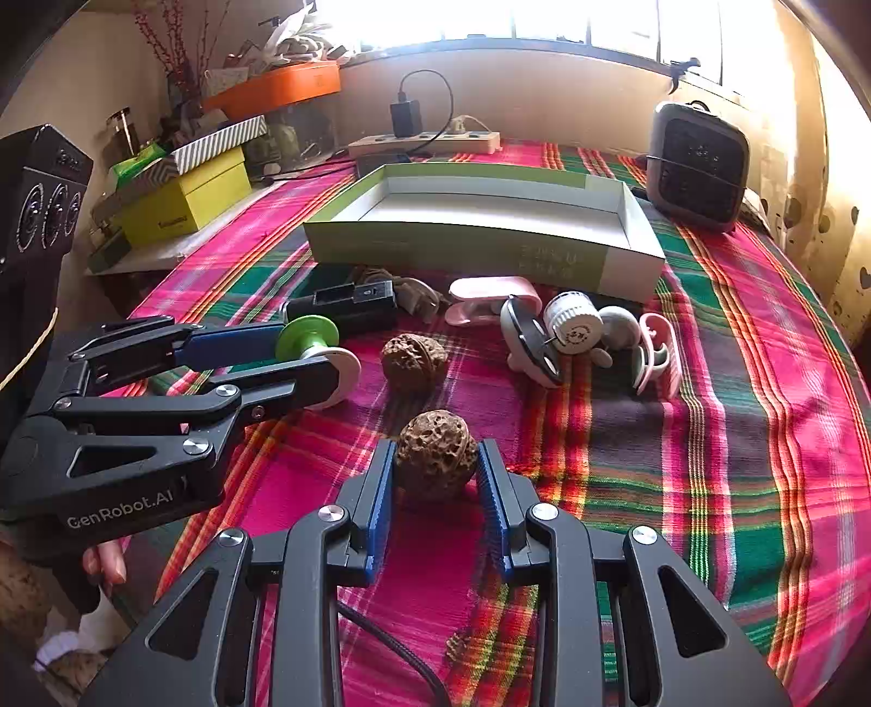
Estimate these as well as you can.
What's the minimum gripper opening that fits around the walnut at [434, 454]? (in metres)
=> ~0.03 metres
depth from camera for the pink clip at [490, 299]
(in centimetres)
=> ~16 centimetres
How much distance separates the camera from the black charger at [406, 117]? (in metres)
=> ~0.44 metres
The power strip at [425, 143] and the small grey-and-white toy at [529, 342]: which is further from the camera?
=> the power strip
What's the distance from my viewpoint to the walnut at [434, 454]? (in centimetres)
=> ~11 centimetres
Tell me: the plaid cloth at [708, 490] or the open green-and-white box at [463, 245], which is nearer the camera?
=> the plaid cloth
